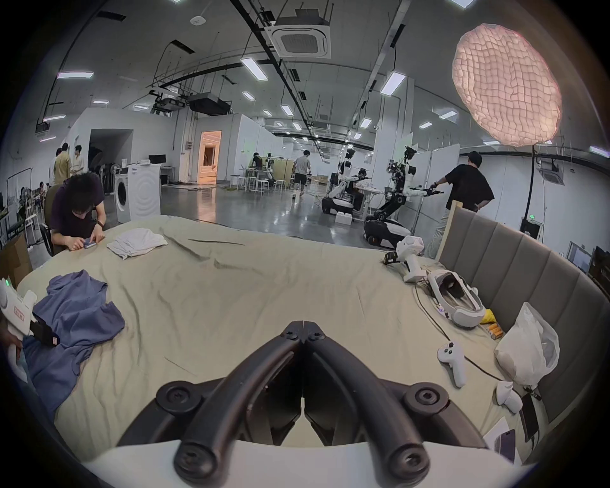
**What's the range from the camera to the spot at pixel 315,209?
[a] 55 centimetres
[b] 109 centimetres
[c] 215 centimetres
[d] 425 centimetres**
[d]

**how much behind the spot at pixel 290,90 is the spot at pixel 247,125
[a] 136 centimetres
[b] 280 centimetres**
[a]

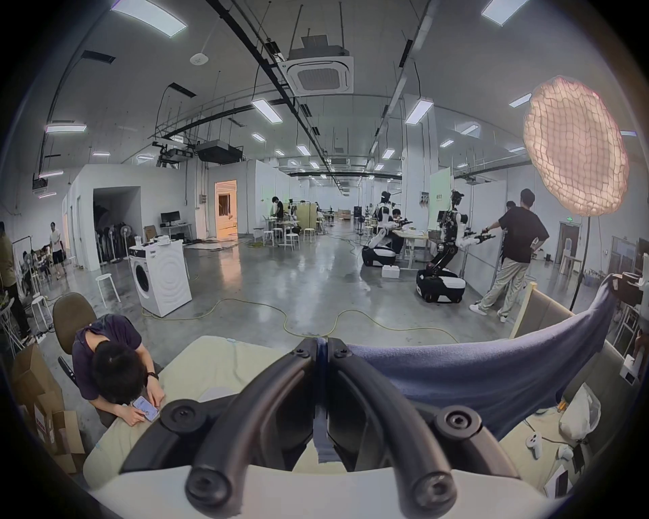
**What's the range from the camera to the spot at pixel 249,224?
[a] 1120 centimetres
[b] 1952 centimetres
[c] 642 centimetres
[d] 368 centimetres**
[c]

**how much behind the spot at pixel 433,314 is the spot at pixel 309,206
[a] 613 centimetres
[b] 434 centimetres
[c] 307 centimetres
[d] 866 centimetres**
[b]

